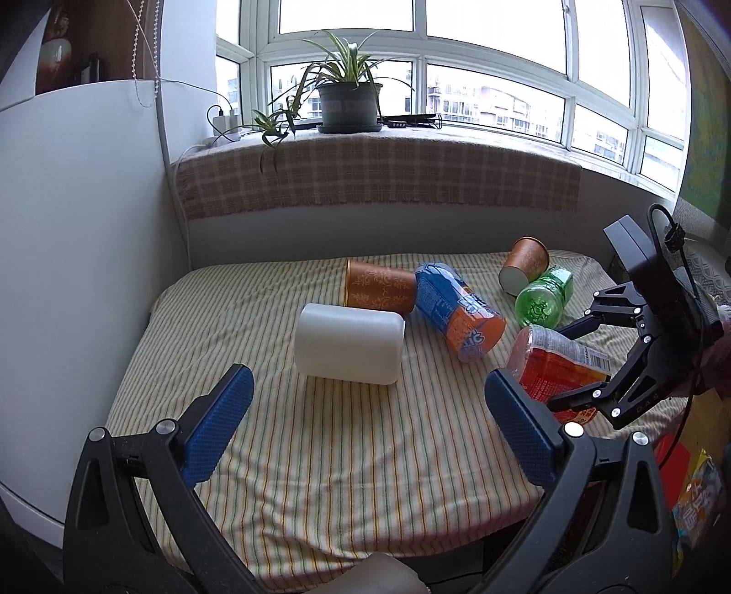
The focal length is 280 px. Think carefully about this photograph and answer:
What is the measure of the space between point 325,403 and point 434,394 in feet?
0.36

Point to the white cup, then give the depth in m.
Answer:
[349,343], 0.241 m

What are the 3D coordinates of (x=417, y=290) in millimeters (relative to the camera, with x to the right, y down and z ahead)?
(61, -1, 335)

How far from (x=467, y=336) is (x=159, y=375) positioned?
358 mm

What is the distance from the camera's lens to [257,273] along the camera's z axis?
1.452ft

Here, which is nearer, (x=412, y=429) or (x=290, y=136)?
(x=412, y=429)

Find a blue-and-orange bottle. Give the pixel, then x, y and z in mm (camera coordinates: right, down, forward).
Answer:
[459, 315], at (96, 25, 280)

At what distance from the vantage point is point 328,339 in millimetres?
244

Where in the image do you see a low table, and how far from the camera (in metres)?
[346,479], 0.192 metres

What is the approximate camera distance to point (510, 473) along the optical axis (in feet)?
0.61

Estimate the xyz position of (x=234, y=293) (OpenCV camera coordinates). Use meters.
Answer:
(-0.202, 0.004, 0.397)

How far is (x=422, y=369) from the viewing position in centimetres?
28.9

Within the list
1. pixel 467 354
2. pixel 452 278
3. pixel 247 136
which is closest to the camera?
pixel 467 354

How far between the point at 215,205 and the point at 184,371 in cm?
36.0

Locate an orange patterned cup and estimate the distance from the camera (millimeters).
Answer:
[378, 292], 324 millimeters

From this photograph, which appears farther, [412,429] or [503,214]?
[503,214]

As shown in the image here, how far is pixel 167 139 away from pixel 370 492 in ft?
2.16

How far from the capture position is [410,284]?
1.095 feet

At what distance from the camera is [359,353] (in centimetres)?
24.0

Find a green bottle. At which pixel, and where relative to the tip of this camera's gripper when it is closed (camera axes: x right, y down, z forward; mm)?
(544, 299), offset (215, -25, 163)

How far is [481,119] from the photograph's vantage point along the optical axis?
1.10 meters

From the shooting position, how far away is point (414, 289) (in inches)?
13.17
